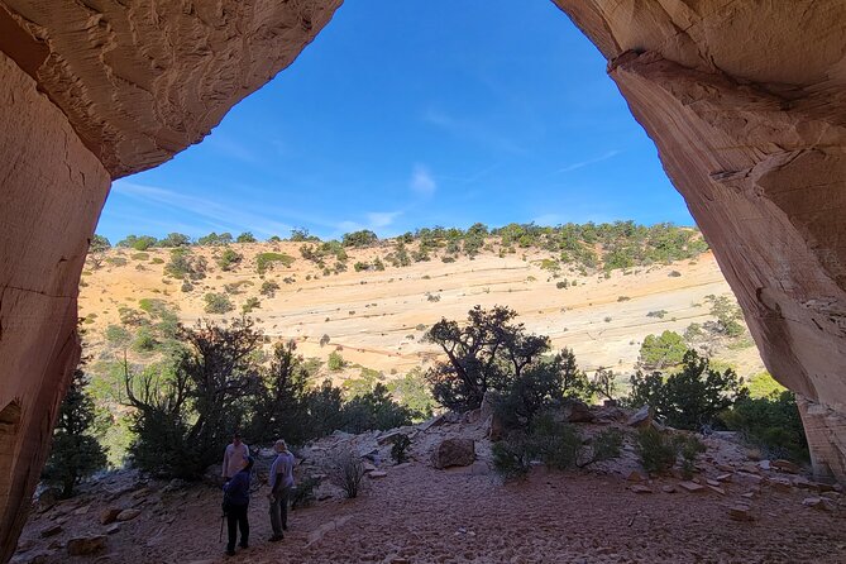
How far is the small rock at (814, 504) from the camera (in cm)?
542.2
